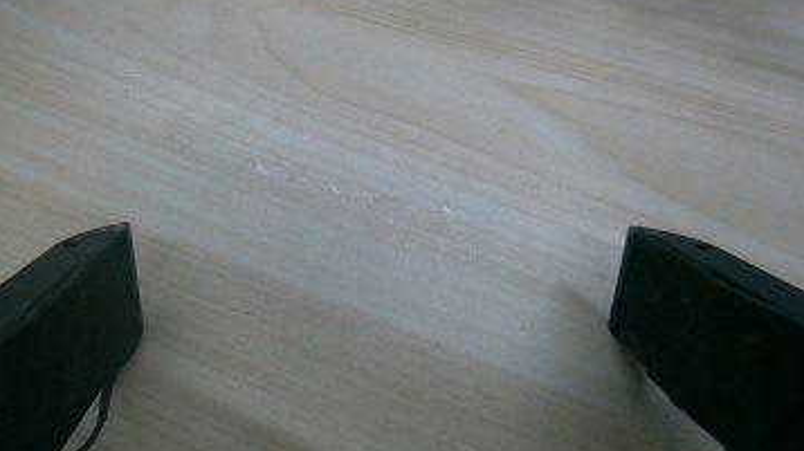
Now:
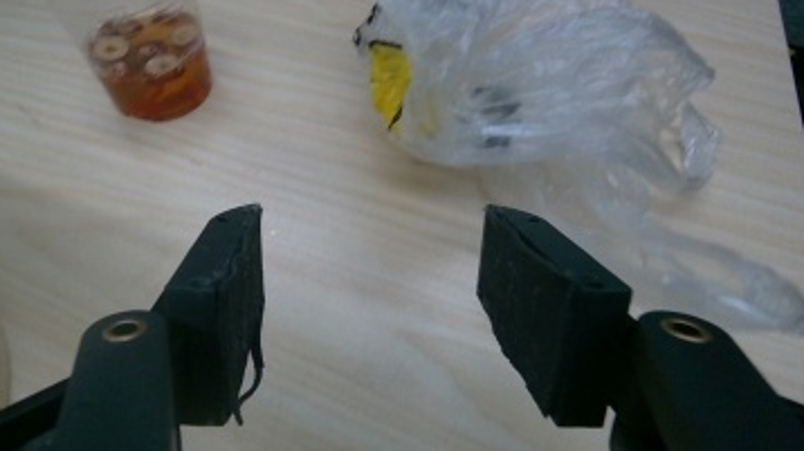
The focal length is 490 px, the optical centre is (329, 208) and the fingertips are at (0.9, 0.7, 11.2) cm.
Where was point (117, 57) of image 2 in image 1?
out of view
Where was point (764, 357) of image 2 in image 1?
out of view
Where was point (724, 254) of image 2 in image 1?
out of view
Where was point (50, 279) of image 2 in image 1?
[20, 26]
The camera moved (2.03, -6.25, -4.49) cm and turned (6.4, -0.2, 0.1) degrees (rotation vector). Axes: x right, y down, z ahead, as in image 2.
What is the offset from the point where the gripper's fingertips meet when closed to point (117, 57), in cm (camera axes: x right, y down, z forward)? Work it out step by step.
Match in image 1: out of view, so can't triangulate
Depth by eye ~ 19.6 cm
Right of the camera = (x - centre x) * depth / focal length = (117 - 329) * 19.6 / 490 = -8.5 cm
Down from the camera = (y - centre y) * depth / focal length = (57 - 208) * 19.6 / 490 = -6.0 cm
Offset = (right, down, depth) - fingertips = (-8.5, -6.0, 19.6) - (0.9, 0.7, 11.2) = (-9.4, -6.7, 8.4) cm
Between the fingers? no
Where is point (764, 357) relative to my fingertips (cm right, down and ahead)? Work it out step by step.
Match in image 1: out of view, so can't triangulate
Depth by eye ~ 16.8 cm
Right of the camera ~ 15.1 cm
Down from the camera ~ 5.2 cm
Offset = (right, down, depth) - fingertips = (15.1, 5.2, 16.8) - (0.9, 0.7, 11.2) = (14.2, 4.5, 5.6) cm
Between the fingers? no
